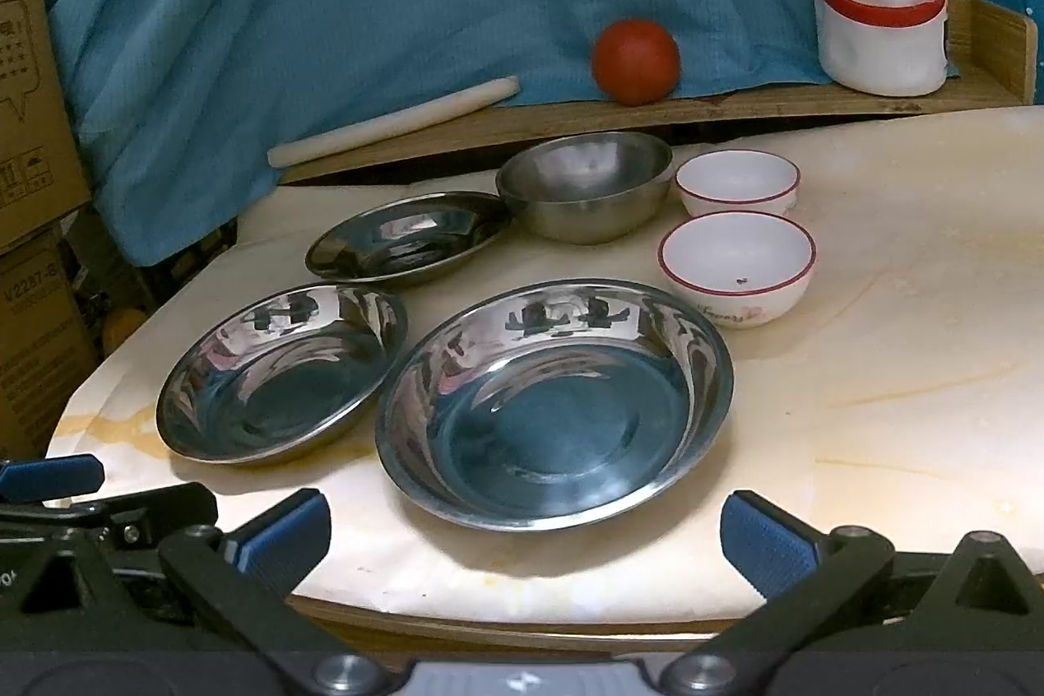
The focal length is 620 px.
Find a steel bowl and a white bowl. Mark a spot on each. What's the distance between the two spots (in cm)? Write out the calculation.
Steel bowl: pixel (557, 406), depth ~ 30.1 cm
White bowl: pixel (744, 268), depth ~ 35.3 cm
Gap across the image ~ 14.0 cm
Depth gap = 35.3 - 30.1 = 5.2 cm
Straight-line distance = sqrt(gap across the image**2 + depth gap**2) = sqrt(14.0**2 + 5.2**2) = 14.9 cm
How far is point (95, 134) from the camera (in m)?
0.35
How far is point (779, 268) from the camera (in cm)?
33.6
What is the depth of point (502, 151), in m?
0.55
